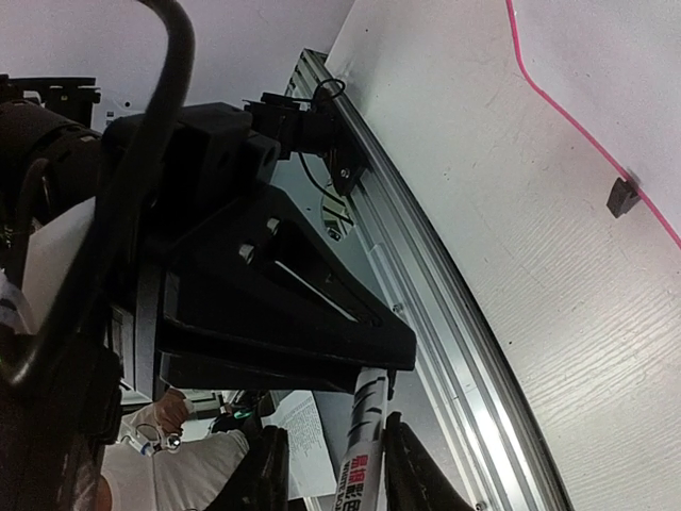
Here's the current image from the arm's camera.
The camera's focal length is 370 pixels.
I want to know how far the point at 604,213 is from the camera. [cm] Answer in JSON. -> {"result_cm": 22.2}
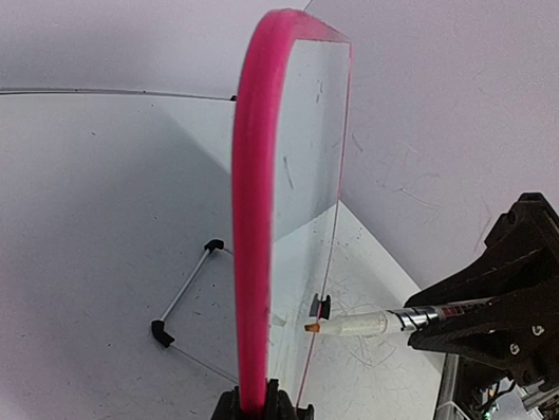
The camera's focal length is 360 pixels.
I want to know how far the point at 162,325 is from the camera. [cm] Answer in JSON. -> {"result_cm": 29.4}
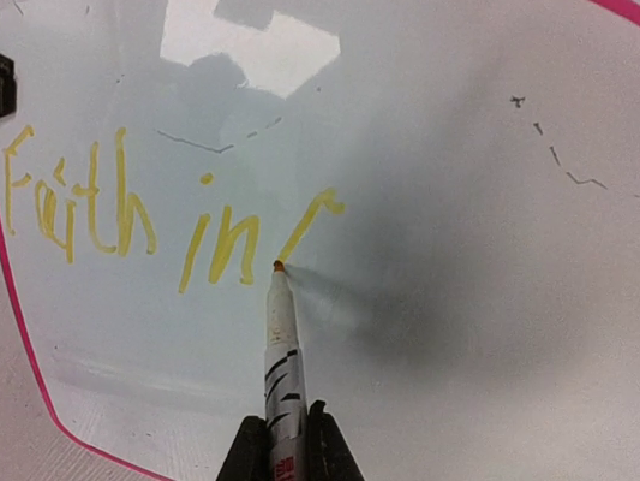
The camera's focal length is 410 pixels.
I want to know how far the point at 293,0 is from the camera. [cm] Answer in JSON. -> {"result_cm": 9.3}
